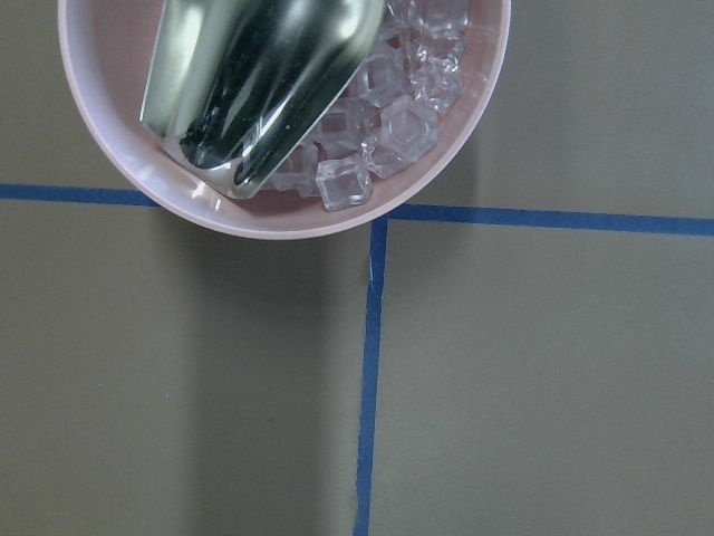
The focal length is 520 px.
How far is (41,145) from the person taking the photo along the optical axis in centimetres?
33.7

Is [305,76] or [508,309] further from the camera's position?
[508,309]

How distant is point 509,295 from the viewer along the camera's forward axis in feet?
1.053

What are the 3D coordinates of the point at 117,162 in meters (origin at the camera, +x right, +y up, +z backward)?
(-0.110, 0.047, -0.236)

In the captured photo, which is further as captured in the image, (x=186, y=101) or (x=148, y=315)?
(x=148, y=315)

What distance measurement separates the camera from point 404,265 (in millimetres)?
324

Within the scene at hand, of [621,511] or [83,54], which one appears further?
[621,511]

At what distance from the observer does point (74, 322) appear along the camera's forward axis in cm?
34.3

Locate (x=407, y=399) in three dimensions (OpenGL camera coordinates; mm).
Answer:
(31, -85, -330)

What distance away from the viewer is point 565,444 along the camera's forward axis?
32.5cm

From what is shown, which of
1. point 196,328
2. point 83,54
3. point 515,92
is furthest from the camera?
point 196,328

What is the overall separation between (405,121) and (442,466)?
215 mm

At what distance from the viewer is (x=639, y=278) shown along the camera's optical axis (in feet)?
1.034

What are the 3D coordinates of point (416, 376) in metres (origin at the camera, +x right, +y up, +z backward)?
(0.037, -0.070, -0.328)

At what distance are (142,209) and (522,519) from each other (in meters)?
0.316

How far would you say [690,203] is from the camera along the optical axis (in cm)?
31.1

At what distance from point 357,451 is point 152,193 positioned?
20.4 centimetres

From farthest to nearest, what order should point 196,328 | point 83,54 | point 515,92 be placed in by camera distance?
1. point 196,328
2. point 515,92
3. point 83,54

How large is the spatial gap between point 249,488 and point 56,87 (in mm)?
291

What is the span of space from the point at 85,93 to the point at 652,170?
31.2 cm

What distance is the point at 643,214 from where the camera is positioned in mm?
313

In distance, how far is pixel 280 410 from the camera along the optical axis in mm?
336

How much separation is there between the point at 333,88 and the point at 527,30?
149mm
